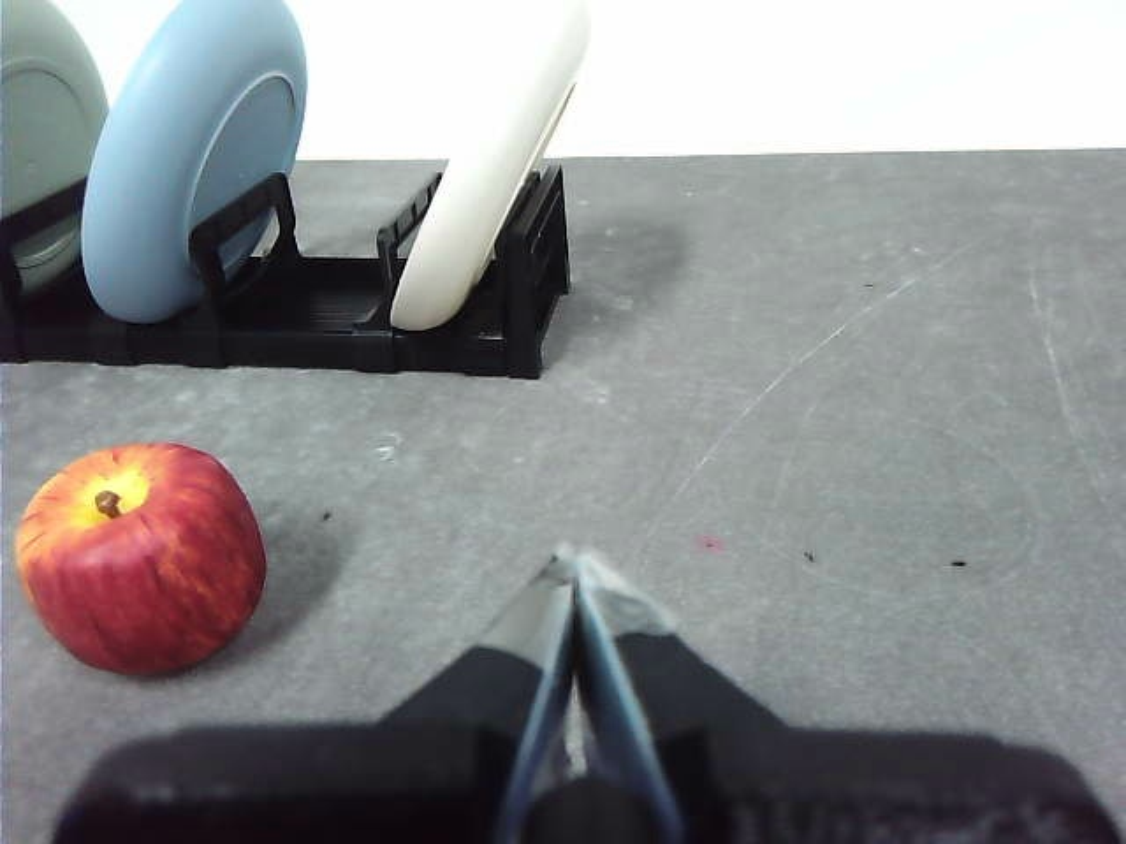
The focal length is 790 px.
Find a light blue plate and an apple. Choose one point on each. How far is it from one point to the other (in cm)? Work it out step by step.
Light blue plate: at (204, 122), depth ~ 36.9 cm
Apple: at (138, 544), depth ~ 23.2 cm
Gap across the image ~ 18.0 cm
Depth gap = 36.9 - 23.2 = 13.7 cm
Straight-line distance = sqrt(gap across the image**2 + depth gap**2) = sqrt(18.0**2 + 13.7**2) = 22.6 cm
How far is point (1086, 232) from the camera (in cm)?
52.8
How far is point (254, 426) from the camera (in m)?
0.392
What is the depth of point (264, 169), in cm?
46.6
